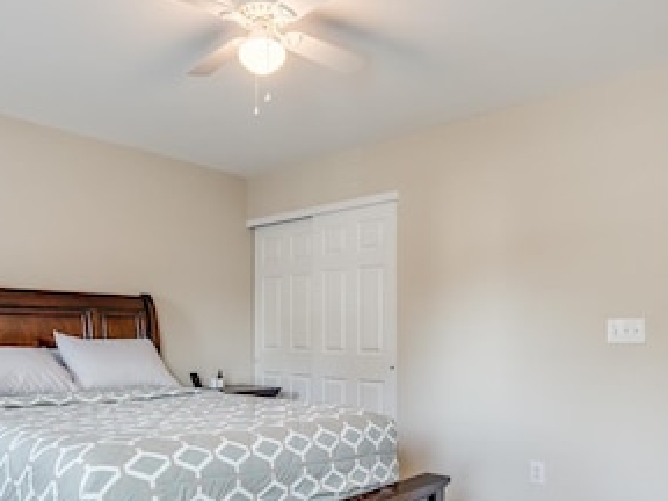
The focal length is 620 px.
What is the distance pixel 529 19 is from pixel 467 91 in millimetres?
780

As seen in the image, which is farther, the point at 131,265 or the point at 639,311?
the point at 131,265

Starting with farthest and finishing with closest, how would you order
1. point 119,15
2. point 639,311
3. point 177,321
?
point 177,321, point 639,311, point 119,15

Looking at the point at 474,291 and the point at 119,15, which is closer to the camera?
the point at 119,15

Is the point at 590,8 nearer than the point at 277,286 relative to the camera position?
Yes

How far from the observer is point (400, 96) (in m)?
3.66

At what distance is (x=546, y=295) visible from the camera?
359 centimetres

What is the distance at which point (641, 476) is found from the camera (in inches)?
125

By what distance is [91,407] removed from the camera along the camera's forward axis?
292 cm

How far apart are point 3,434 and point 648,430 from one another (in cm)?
298

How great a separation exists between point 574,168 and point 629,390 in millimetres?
1218

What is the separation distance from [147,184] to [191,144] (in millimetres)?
451

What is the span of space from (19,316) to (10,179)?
866mm

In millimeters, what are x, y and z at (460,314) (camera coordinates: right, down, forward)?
(765, 418, 3918)

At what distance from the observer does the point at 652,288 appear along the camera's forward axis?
324 cm

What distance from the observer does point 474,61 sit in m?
3.23

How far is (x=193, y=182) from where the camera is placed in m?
4.89

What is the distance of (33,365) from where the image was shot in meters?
3.18

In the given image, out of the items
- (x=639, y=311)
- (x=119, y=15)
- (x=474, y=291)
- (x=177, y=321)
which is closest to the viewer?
(x=119, y=15)

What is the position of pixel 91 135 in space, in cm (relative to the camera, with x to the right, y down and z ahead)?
(-166, -76, 420)

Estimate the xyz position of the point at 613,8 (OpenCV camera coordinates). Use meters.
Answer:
(1.12, -0.96, 2.77)

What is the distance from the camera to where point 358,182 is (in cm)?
454

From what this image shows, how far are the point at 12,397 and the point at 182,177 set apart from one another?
232 cm
